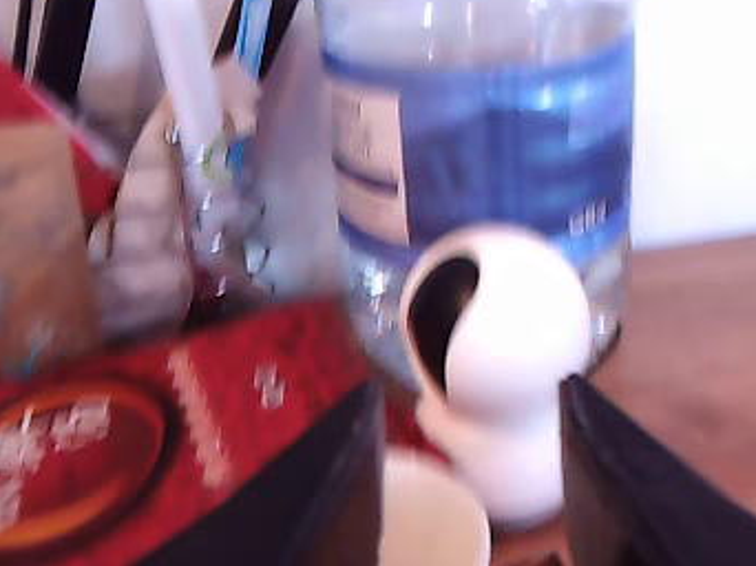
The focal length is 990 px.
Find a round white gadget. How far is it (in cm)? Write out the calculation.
Location: (496, 321)
Opposite edges: (495, 224), (495, 522)
Size in the image = 522 - 224 = 298 px
Real size ≈ 11.7 cm
Distance = focal length · real size / size in the image = 990 · 11.7 / 298 = 38.9 cm
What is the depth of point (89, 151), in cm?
46.2
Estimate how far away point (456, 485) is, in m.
0.309
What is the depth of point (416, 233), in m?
0.441
